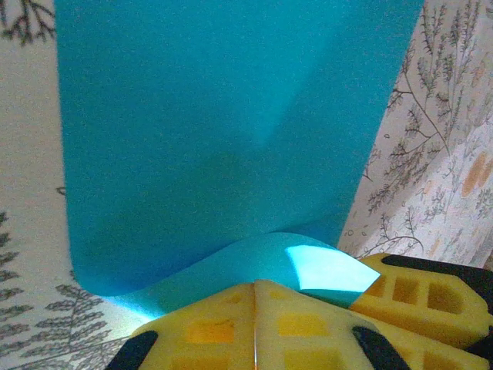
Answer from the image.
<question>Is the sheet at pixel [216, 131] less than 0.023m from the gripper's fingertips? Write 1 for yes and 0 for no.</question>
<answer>0</answer>
